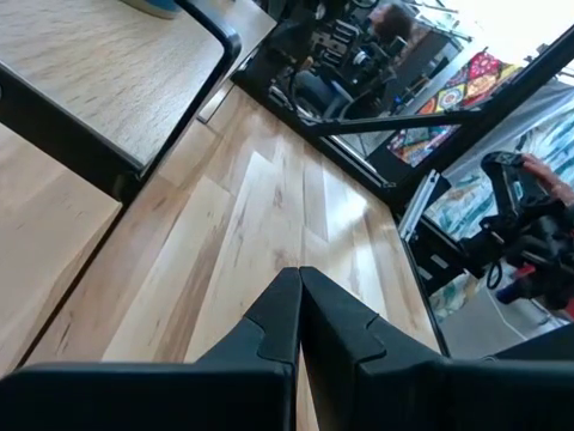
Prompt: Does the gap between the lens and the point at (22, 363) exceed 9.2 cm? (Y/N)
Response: Y

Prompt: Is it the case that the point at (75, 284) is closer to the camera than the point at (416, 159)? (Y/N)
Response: Y

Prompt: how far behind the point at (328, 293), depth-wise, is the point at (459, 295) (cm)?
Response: 274.1

